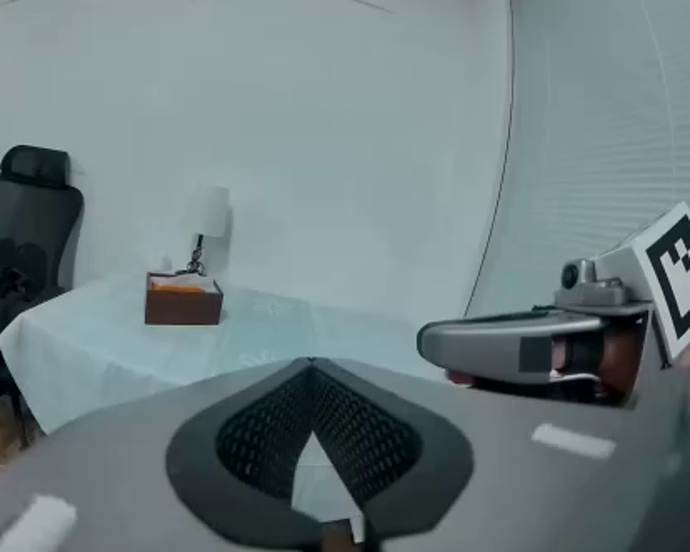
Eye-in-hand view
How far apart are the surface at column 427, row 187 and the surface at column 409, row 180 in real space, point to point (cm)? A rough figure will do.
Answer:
9 cm.
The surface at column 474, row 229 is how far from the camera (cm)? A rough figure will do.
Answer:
110 cm.
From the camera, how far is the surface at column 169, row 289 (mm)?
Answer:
539 mm.
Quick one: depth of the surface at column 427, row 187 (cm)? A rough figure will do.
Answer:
103 cm.
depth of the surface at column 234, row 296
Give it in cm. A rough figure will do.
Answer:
87 cm.
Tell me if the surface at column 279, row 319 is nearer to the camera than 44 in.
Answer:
Yes.
